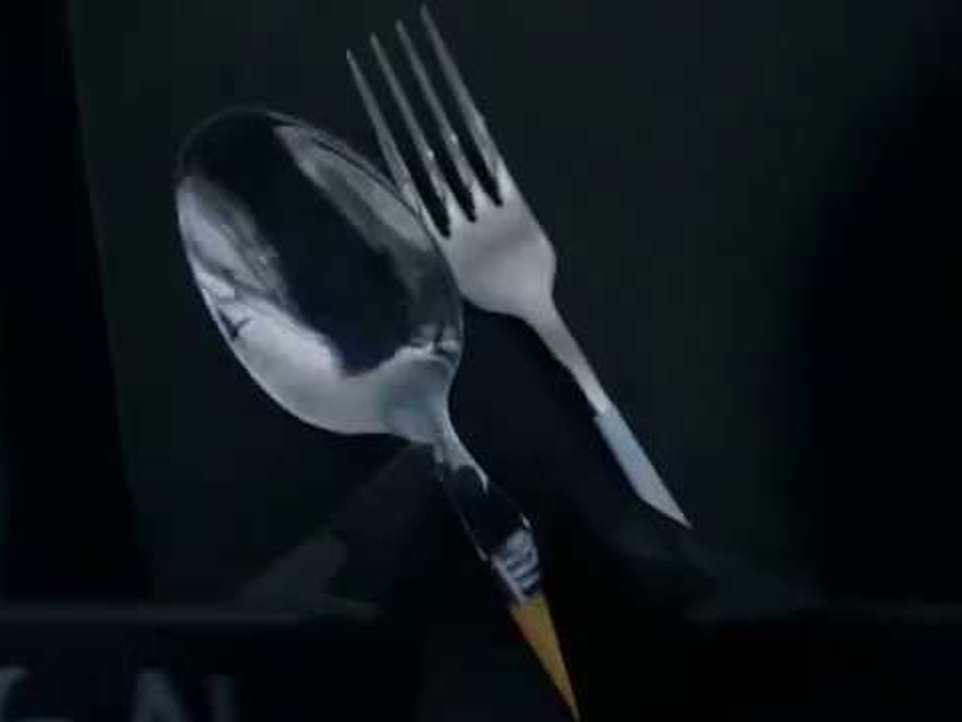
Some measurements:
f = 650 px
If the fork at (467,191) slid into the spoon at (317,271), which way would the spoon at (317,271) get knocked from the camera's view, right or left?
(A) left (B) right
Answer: (A)
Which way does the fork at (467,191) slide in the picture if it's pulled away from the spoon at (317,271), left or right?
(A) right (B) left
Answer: (A)
